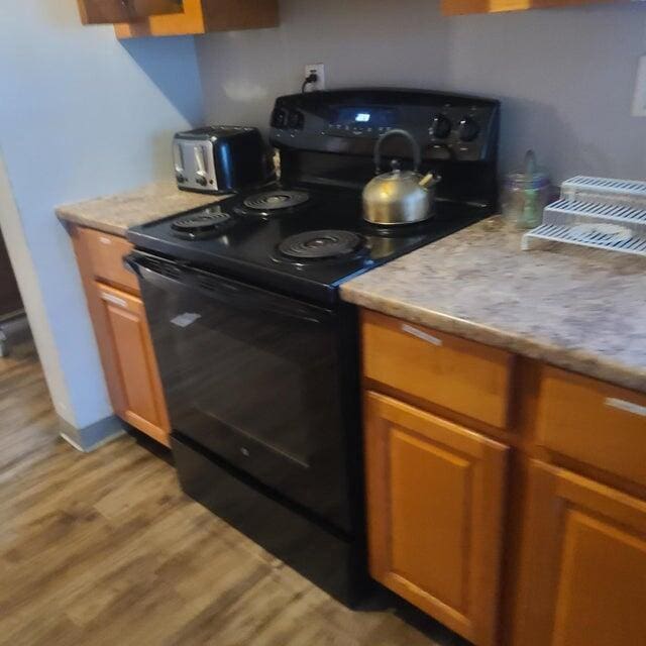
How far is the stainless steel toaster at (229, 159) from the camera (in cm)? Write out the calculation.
Opposite edges: (173, 159), (273, 159)
Real size: about 31.4 cm
Apparent size = 273 - 173 = 100 px
Focal length: about 660 px
Depth = focal length * real size / apparent size = 660 * 31.4 / 100 = 207.2 cm
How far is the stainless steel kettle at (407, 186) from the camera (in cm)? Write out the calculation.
Opposite edges: (399, 128), (399, 225)
Real size: about 23.0 cm
Apparent size = 225 - 128 = 97 px
Depth = focal length * real size / apparent size = 660 * 23.0 / 97 = 156.5 cm
